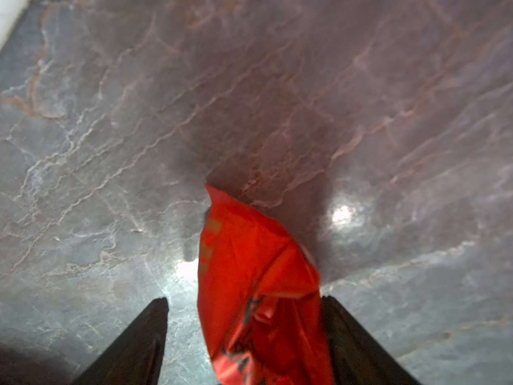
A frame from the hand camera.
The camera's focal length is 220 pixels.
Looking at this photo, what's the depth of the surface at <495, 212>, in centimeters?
It's roughly 9.1 cm from the lens.

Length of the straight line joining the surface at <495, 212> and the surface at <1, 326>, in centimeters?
roughly 27.9 cm

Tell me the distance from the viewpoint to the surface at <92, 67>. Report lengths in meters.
It's 0.074 m away.

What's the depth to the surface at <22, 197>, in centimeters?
9.6 cm or so.

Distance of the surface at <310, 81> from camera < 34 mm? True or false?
False.

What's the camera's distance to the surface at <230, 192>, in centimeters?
The camera is 9.1 cm from the surface at <230, 192>.

